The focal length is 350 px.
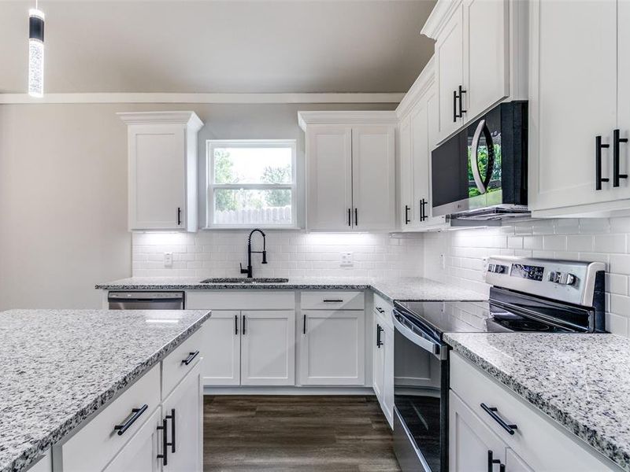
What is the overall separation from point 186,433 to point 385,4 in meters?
2.73

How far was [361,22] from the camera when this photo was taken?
2.51 meters

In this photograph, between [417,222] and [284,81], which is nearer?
[417,222]

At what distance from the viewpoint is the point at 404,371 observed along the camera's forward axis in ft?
6.02

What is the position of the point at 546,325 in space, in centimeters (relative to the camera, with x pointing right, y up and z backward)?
(98, -38, -147)

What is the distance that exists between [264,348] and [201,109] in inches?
93.7

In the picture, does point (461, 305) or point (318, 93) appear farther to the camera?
point (318, 93)

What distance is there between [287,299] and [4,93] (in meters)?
3.51

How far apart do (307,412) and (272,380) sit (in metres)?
0.40

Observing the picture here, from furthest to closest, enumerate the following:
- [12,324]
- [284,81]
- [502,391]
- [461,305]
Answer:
1. [284,81]
2. [461,305]
3. [12,324]
4. [502,391]

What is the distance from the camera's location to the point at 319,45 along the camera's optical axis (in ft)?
9.03

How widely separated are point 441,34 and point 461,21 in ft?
0.90

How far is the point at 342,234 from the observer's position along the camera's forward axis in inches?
135

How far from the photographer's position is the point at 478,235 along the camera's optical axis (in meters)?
2.35

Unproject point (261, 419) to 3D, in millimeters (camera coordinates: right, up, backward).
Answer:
(-389, -1326, -2512)

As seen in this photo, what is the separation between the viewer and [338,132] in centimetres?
310

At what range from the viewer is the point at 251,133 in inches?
137

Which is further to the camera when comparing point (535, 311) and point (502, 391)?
point (535, 311)

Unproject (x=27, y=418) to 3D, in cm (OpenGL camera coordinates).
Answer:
(-56, -35, -68)

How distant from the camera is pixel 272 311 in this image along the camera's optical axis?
285 cm

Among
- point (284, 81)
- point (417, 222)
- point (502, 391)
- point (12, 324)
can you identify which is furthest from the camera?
point (284, 81)

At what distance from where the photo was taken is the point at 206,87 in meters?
3.35

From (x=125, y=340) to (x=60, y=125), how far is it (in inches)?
130
